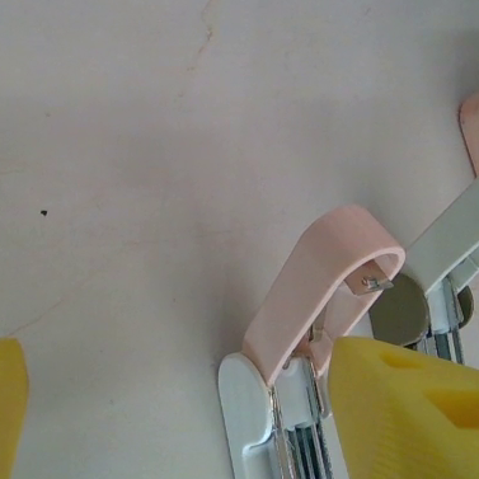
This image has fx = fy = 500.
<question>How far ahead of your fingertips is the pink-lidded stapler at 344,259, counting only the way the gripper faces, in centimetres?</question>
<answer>roughly 2.5 centimetres</answer>
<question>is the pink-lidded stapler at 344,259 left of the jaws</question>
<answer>no</answer>
